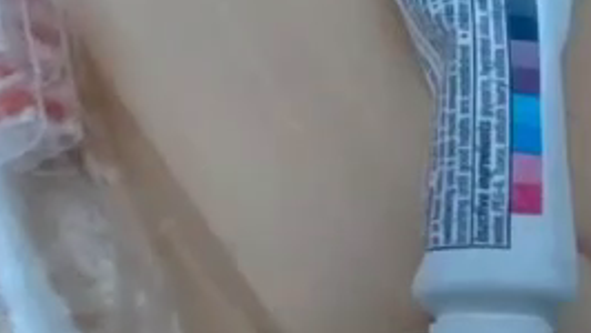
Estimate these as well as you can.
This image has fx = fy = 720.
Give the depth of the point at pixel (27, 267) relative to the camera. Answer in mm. 108mm
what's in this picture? A blurry close-up of a pale beige surface with a white printed tube on one side and something in clear plastic with red and white parts on the other.
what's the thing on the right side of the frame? It's a white tube, probably toothpaste, with a printed ingredients panel.
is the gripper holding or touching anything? Can't tell, no gripper clearly visible
